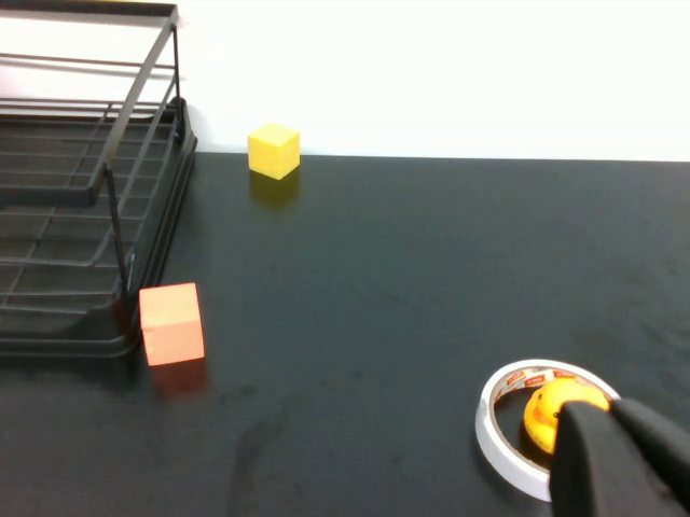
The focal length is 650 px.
Along the camera's viewing axis, the surface at (x=313, y=124) is sixty-four centimetres out.
Measured point to point, the surface at (x=313, y=124) and the surface at (x=640, y=372) are thirty-seven centimetres apart.
The surface at (x=610, y=25) is at a depth of fifty-eight centimetres.
